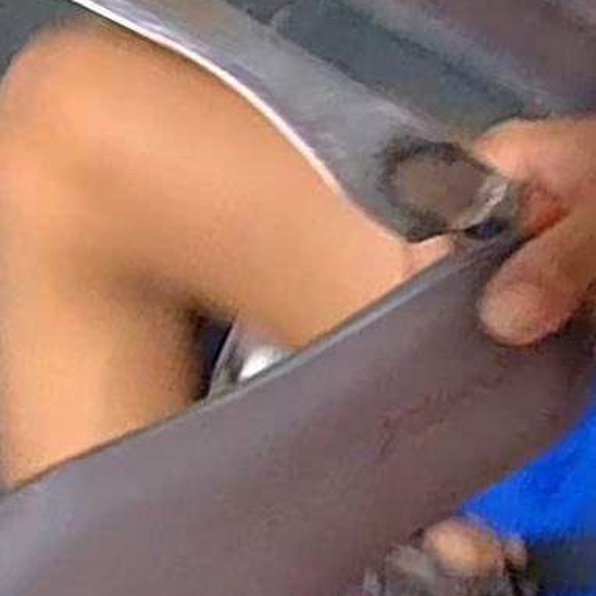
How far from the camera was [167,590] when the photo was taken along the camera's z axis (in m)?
0.292

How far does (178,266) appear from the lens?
1.443 feet

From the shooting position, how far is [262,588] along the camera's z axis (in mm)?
301

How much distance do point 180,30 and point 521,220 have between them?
125mm

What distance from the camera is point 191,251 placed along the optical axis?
0.436 meters

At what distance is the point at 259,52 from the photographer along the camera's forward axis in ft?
0.963

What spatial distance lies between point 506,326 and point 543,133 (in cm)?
8.3

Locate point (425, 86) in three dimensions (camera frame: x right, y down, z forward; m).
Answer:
(0.082, -0.137, 0.675)

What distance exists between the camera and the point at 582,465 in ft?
1.509

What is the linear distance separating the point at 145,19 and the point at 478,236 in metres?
0.125

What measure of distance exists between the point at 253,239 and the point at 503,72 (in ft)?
1.007

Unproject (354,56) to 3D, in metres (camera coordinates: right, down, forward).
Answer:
(0.037, -0.157, 0.678)

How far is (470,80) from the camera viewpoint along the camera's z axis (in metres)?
0.675

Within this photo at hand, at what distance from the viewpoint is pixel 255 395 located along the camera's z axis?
29.3 centimetres

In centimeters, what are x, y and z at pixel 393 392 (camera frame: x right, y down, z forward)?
(2.8, 2.8, 30.4)

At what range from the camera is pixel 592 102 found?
2.211 feet

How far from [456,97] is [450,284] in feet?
1.270
